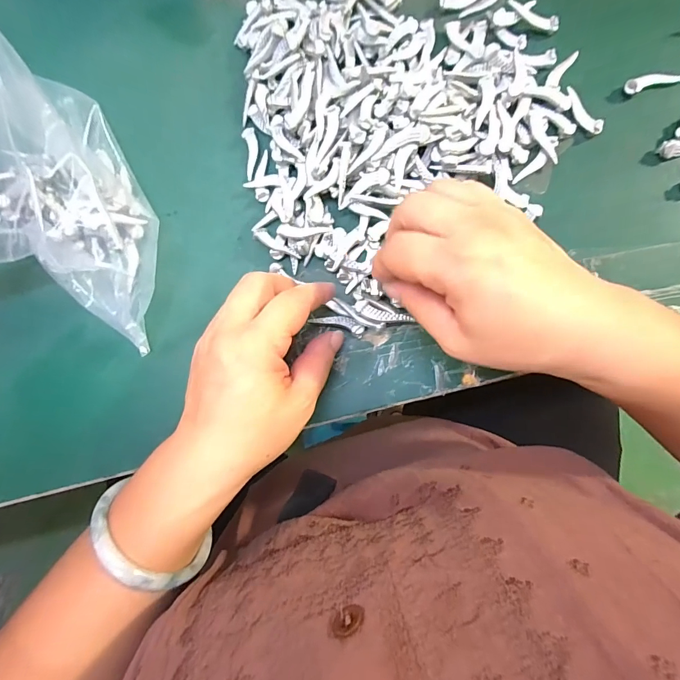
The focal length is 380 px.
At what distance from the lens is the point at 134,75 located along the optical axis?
30.2 centimetres

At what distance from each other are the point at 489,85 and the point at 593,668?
311mm

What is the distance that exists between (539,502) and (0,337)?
14.62 inches

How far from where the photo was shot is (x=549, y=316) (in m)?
0.170

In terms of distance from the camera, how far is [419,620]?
0.149 meters

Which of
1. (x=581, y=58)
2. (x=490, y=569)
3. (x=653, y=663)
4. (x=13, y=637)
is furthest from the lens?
(x=581, y=58)

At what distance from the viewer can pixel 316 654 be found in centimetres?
14.5

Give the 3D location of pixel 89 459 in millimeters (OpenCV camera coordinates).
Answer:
(-175, 83, 268)

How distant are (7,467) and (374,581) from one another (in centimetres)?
27.0

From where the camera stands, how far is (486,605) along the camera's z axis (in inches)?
5.80

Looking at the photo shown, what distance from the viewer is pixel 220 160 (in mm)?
294

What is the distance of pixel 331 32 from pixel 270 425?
0.283m

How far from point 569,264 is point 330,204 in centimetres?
16.0

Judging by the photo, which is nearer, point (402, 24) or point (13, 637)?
point (13, 637)

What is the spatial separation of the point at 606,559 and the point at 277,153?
287 millimetres

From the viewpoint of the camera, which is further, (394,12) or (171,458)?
(394,12)

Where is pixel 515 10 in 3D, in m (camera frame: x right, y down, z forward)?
(0.124, -0.233, 0.272)

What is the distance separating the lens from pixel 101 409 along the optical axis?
273 mm

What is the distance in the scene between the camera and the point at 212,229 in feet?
0.932

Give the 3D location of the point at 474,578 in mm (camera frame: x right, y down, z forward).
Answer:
(54, 97, 156)

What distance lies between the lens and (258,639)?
155mm

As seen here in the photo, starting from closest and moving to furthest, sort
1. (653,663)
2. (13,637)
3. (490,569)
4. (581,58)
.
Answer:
1. (653,663)
2. (490,569)
3. (13,637)
4. (581,58)

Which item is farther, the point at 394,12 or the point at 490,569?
the point at 394,12
